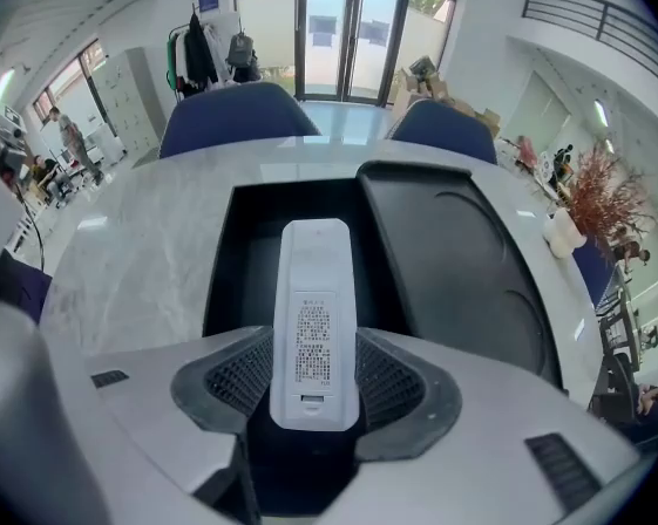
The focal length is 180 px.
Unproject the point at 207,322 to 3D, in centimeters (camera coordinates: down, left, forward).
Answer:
(3.8, 7.2, 9.1)

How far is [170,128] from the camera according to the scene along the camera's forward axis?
238 millimetres

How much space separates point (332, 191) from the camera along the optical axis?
0.168 meters

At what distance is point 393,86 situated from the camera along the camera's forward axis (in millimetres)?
2167

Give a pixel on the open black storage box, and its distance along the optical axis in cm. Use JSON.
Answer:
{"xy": [245, 257], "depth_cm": 16.8}

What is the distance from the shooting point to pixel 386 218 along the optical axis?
0.421 feet

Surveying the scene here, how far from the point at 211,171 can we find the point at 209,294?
0.257 m

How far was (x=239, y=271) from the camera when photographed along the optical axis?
0.151 m

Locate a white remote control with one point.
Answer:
(313,321)

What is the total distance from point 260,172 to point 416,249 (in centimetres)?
25.0

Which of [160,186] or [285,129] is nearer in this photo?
[160,186]

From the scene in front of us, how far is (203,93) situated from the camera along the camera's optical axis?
0.779 ft

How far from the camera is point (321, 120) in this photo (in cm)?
234.8

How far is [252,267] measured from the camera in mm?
168

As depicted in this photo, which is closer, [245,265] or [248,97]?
[245,265]

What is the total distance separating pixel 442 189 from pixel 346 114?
3.452 meters

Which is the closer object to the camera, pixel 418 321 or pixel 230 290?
pixel 418 321

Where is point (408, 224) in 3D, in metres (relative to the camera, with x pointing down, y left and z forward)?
(-0.028, -0.061, 0.128)

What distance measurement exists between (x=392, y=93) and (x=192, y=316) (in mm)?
3971
